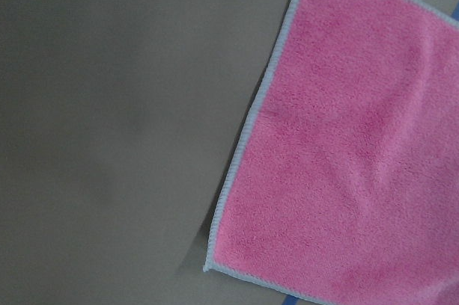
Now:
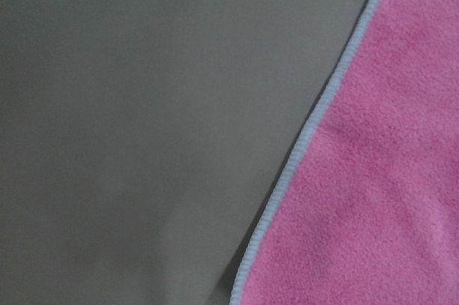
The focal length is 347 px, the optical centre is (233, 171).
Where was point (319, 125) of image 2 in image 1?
[259, 111]
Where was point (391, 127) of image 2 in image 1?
[315, 104]
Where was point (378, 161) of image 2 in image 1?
[307, 132]
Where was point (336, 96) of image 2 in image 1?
[271, 86]
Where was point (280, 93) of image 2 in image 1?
[226, 90]
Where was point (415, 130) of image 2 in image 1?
[334, 105]
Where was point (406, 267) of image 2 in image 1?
[332, 206]
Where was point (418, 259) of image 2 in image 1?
[341, 199]
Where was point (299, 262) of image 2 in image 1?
[254, 212]
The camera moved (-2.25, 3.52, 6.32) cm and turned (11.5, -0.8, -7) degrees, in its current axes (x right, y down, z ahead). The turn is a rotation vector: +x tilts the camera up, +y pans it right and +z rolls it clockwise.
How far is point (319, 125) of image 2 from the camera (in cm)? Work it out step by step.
Same point in image 1: (259, 111)
Lens distortion: small
With the camera's turn undone = (259, 111) rotated by (-11.5, 0.8, 7) degrees = (266, 185)
Shift in y = 185 - 125 = 60 px
Pixels from centre = 185 - 171 = 14 px
Depth = (focal length * move down - pixels from centre * move ahead) / shift = (347 * 3.52 - 14 * 6.32) / 60 = (1221.44 - 88.48) / 60 = 1132.96 / 60 = 18.9 cm
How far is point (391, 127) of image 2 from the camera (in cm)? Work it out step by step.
Same point in image 1: (315, 104)
Lens distortion: small
With the camera's turn undone = (315, 104) rotated by (-11.5, 0.8, 7) degrees = (322, 185)
Shift in x = 322 - 391 = -69 px
Pixels from centre = 322 - 233 = 89 px
Depth = (focal length * move right - pixels from centre * move ahead) / shift = (347 * (-2.25) - 89 * 6.32) / (-69) = (-780.75 - 562.48) / (-69) = -1343.23 / (-69) = 19.5 cm
